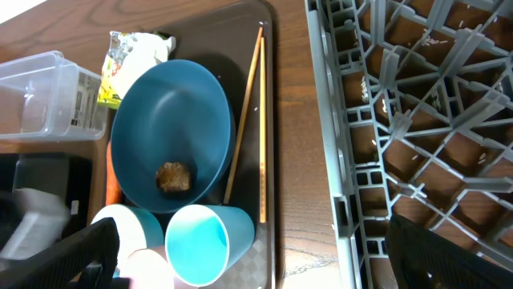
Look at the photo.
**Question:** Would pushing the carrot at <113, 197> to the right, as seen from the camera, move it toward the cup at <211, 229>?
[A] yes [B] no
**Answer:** [A]

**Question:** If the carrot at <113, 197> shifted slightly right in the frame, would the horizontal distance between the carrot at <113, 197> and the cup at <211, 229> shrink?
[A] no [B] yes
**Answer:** [B]

